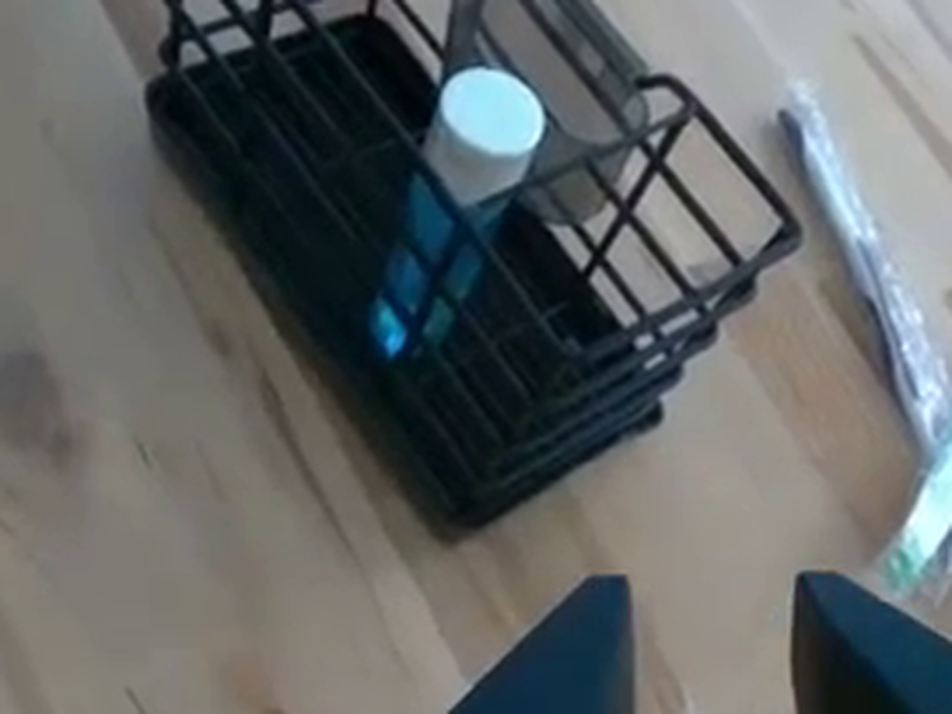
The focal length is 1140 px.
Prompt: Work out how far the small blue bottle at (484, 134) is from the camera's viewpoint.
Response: 23.7 cm

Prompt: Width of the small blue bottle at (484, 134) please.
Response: 2.1 cm

